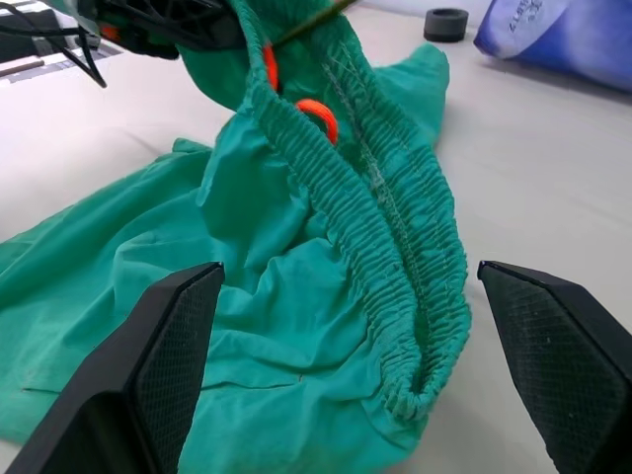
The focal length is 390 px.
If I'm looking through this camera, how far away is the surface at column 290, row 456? approximately 13.5 centimeters
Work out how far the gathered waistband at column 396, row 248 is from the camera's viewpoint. approximately 15.5 centimeters
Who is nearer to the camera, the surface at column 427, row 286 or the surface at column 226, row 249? the surface at column 427, row 286
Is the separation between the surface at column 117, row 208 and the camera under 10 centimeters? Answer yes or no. no
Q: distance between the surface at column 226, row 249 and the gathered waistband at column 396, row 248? approximately 9.7 centimeters
